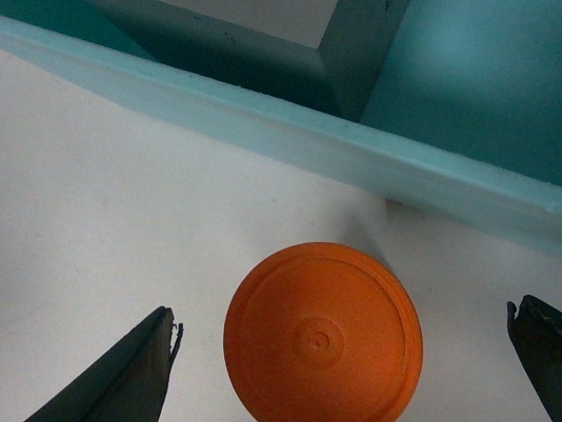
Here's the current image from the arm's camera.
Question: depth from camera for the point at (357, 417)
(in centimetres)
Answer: It's 9 centimetres away.

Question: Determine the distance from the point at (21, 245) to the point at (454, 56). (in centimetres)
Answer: About 23 centimetres, straight-line.

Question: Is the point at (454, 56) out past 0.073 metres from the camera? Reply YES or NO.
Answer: YES

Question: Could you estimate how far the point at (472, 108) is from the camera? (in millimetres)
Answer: Approximately 169 millimetres.

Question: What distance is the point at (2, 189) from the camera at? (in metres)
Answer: Close to 0.22 metres.

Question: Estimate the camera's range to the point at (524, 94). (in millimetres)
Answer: About 164 millimetres.

